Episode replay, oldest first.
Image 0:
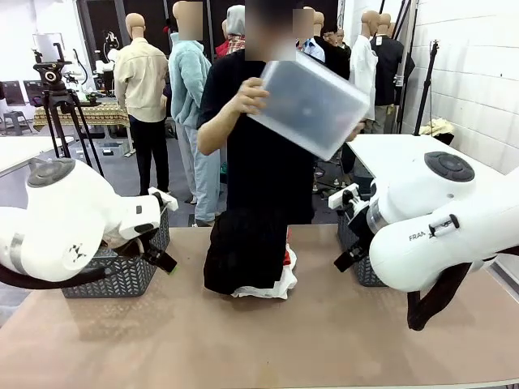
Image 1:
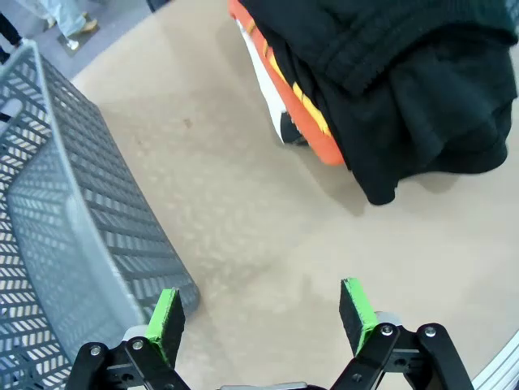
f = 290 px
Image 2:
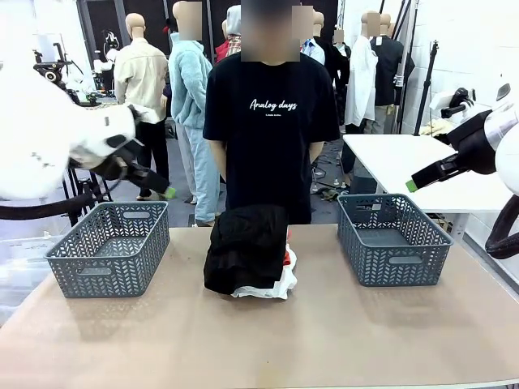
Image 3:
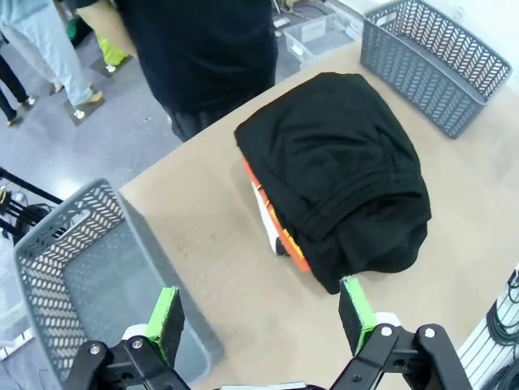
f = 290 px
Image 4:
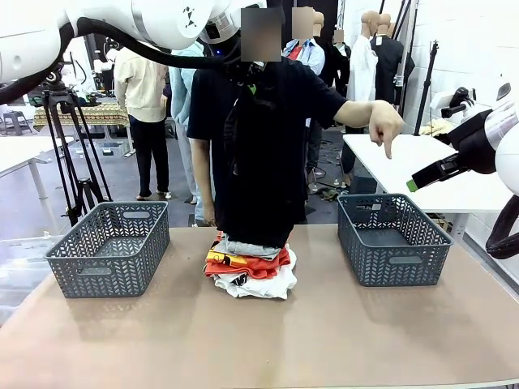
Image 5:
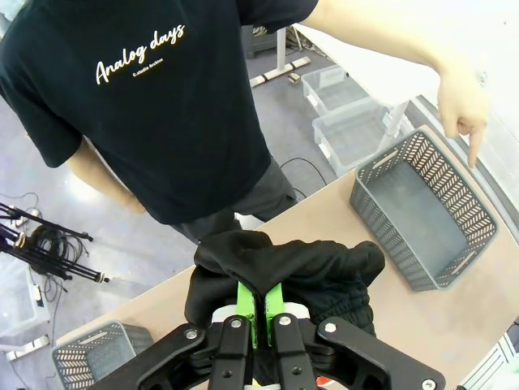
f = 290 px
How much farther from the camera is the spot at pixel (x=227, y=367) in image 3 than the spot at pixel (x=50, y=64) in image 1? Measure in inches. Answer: 6.4
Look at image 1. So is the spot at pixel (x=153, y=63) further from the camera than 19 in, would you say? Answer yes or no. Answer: no
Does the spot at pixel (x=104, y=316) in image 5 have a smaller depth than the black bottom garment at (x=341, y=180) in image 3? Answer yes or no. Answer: no
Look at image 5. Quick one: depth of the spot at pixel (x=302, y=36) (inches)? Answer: 84.7
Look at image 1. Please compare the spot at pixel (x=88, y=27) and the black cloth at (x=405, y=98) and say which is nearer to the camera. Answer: black cloth at (x=405, y=98)
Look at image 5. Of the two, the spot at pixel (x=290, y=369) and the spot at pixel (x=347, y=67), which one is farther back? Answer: spot at pixel (x=347, y=67)
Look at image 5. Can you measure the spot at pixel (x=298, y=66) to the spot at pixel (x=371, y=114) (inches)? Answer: 26.6
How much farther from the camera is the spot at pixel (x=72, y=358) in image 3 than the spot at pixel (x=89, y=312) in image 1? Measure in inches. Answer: 2.2
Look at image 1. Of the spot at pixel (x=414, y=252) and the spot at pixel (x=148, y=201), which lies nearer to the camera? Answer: spot at pixel (x=414, y=252)
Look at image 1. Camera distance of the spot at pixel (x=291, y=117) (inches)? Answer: 9.1
